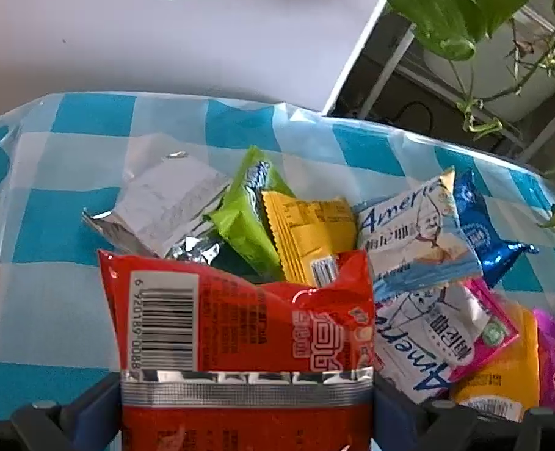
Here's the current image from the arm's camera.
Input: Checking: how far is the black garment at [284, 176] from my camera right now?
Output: not in view
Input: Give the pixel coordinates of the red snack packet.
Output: [237, 346]
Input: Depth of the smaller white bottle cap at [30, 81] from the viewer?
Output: no smaller white bottle cap in view
